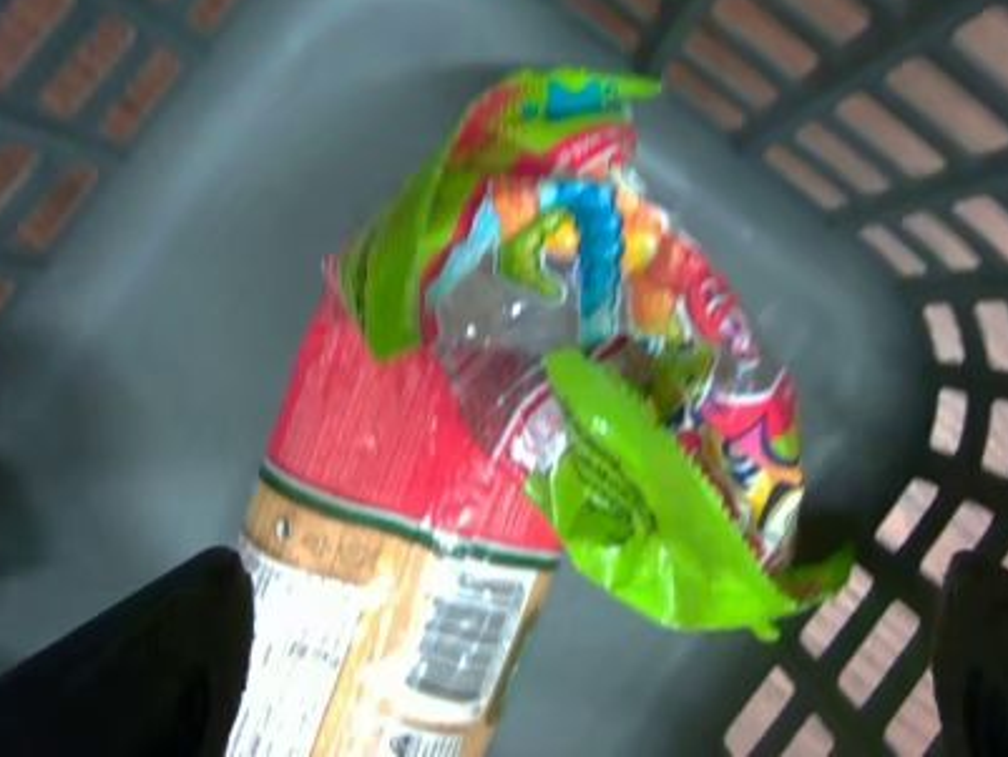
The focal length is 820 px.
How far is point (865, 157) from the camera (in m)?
0.194
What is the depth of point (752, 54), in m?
0.186
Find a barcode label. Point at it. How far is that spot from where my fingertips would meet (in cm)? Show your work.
Where the fingertips would meet: at (575, 595), depth ≈ 9.5 cm
Barcode label: at (476, 592), depth ≈ 21.7 cm
Ahead = object depth − fingertip depth = 21.7 − 9.5 = 12.2 cm
Right of the fingertips ≈ -2.7 cm
Down from the fingertips ≈ 4.2 cm
Straight-line distance = √(ahead² + right² + down²) = √(12.2² + (-2.7)² + 4.2²) = 13.2 cm
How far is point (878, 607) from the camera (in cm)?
22.0
